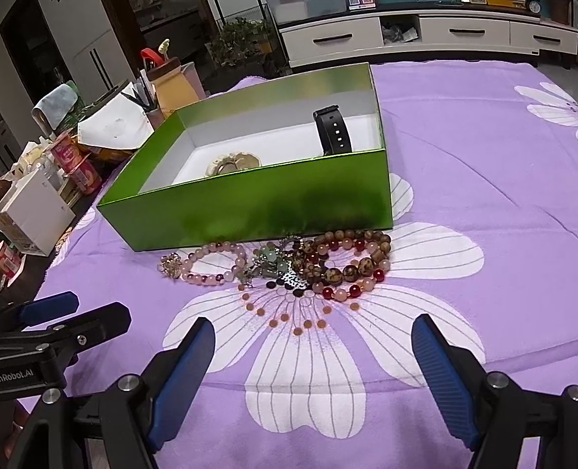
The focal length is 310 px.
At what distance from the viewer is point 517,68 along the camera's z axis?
38.8cm

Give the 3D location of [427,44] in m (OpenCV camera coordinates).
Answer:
(0.803, -1.156, 1.431)

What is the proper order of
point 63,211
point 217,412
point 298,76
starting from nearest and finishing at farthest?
1. point 217,412
2. point 298,76
3. point 63,211

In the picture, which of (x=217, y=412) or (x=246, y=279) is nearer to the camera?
(x=217, y=412)

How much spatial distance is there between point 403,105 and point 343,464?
15.79 inches

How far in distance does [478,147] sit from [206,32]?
4127mm

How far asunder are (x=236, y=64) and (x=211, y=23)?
1.728ft

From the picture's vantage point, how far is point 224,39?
171.0 cm

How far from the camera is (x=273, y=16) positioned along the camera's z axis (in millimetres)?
1495

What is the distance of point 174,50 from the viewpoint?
284.9 centimetres

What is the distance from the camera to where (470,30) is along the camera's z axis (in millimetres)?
1269

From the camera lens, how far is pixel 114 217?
0.889ft

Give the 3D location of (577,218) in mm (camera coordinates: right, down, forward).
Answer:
(245, -15, 173)

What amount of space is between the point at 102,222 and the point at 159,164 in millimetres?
133

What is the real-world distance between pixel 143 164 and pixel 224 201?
173mm

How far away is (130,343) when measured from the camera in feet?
0.76

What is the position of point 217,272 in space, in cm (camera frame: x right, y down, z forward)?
(-6.2, 3.3, 25.7)

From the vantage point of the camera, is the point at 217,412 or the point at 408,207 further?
the point at 408,207

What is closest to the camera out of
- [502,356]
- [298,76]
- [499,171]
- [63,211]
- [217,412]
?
[502,356]

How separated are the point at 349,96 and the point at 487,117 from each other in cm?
17.8

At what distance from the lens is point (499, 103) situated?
315mm

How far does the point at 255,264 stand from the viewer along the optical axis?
0.24 meters

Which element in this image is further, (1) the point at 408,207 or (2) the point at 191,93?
(2) the point at 191,93
